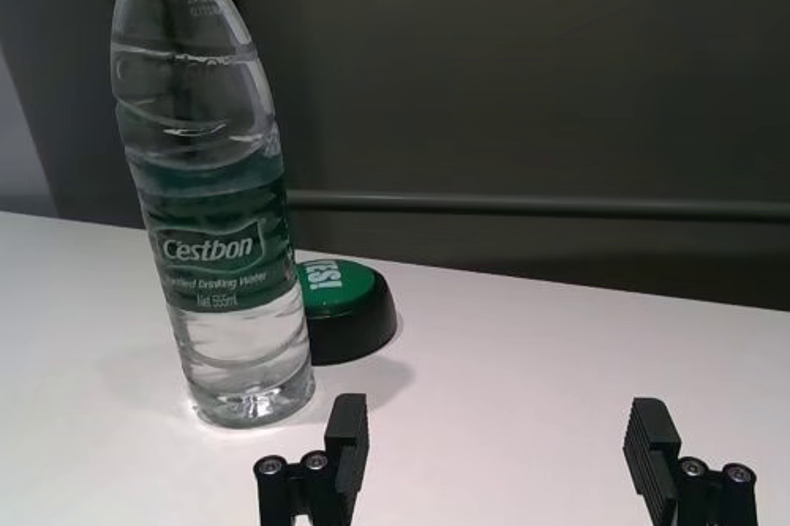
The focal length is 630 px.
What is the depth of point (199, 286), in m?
0.265
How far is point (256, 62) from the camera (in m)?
0.251
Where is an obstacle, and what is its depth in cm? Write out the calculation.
Position in the image: (214, 206)
Edges: (139, 199), (283, 170)
Size in the image = √((283 − 139)² + (199 − 170)²) = 147 px
True size ≈ 5.9 cm
Distance = focal length × true size ÷ size in the image = 630 × 5.9 ÷ 147 = 25.3 cm
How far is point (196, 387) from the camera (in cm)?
30.3
